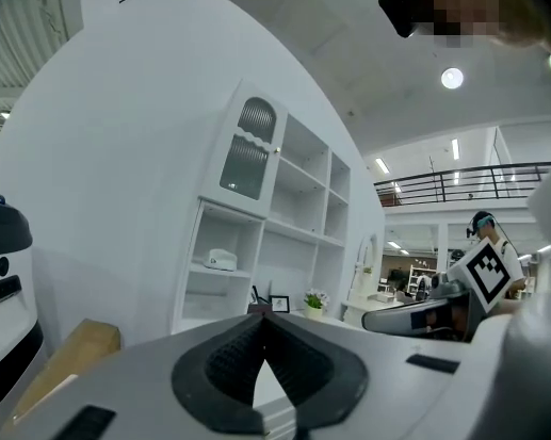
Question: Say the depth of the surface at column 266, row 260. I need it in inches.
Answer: 38.2 inches

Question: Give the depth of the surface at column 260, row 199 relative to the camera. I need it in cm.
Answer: 67.1 centimetres

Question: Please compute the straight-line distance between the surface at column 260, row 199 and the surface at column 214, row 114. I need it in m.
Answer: 0.624 metres

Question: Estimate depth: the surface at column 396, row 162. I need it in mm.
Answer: 5187 millimetres

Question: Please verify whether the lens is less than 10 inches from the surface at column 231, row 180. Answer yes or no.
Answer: no

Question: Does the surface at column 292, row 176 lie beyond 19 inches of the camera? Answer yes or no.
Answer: yes

